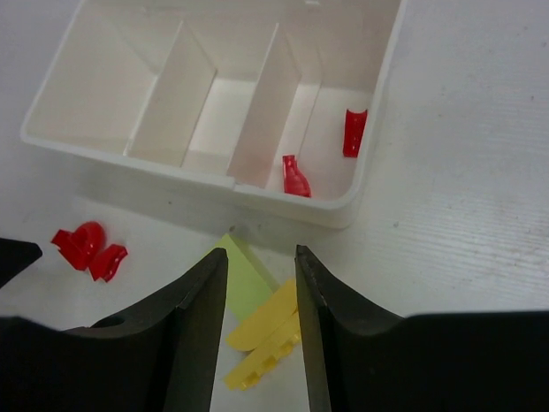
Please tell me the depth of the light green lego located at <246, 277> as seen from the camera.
24.1 centimeters
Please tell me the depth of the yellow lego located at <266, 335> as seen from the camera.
22.6 centimeters
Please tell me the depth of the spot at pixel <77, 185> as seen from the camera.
36.3 centimeters
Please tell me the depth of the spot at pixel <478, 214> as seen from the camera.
23.4 centimeters
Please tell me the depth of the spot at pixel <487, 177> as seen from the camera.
23.9 centimeters
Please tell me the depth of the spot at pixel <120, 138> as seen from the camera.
34.3 centimeters
